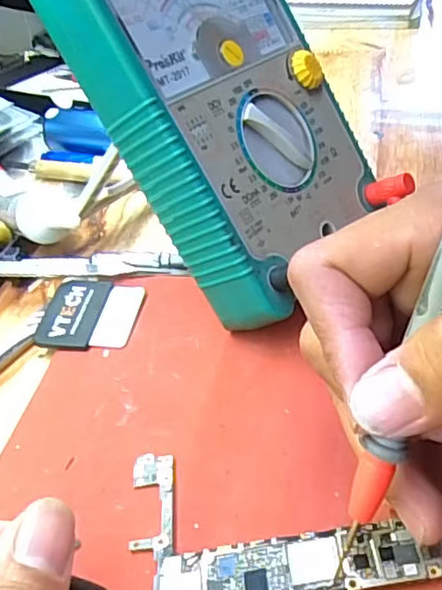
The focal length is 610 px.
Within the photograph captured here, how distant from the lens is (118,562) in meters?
0.193

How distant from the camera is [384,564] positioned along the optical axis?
178mm

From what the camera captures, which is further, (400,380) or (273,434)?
(273,434)

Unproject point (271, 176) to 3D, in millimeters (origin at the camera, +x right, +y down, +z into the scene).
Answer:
(21, -48, 246)

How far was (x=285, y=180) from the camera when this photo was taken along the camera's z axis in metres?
0.250

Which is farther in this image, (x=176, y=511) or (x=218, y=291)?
(x=218, y=291)

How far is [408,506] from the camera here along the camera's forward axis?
173mm

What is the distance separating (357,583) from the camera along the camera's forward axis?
176 mm

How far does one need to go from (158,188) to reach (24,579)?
0.446 feet

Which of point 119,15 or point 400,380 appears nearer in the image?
point 400,380

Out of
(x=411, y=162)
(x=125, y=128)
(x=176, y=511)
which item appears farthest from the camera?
(x=411, y=162)

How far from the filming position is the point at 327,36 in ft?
1.855

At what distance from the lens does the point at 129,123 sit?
219 mm

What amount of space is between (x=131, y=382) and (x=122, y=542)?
6.5cm

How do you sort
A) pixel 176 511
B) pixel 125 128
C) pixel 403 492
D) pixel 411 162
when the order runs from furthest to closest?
1. pixel 411 162
2. pixel 125 128
3. pixel 176 511
4. pixel 403 492

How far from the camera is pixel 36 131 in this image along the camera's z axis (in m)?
0.411

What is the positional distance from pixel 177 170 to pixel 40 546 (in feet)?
0.418

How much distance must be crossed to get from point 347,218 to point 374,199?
0.066ft

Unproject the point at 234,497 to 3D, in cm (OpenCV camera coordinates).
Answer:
(0.5, 6.6, 20.3)

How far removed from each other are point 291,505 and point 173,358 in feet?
0.269

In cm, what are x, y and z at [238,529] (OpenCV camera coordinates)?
(0.6, 7.2, 19.3)

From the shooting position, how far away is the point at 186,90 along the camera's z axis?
0.223 metres

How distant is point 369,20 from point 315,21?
51 mm
